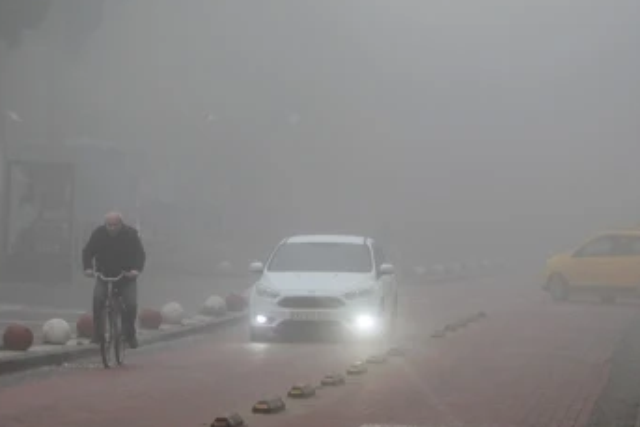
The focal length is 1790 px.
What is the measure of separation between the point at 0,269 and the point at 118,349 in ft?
77.9

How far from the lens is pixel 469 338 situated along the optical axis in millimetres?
26227

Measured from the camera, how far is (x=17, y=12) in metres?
41.7

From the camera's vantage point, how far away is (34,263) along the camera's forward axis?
41.4m

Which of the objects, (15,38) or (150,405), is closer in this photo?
(150,405)

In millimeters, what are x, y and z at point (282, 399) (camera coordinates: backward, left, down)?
(-16034, 333, 1666)

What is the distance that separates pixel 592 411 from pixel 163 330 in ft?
35.9

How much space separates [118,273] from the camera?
2056 centimetres

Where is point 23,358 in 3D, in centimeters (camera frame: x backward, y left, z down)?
(-1991, 328, 161)

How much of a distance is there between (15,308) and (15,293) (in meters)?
5.40

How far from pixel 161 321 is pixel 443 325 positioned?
17.1 feet

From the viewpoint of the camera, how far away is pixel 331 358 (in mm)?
21949

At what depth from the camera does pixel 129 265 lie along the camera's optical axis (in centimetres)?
2073

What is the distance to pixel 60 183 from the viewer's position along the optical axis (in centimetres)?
4136

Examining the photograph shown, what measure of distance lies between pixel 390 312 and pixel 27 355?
310 inches

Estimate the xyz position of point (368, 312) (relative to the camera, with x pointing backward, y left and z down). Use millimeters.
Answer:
(-25063, -678, 1382)

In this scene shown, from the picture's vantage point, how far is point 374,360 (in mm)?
21237

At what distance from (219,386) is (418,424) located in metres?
3.80

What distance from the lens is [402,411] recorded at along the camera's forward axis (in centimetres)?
1540
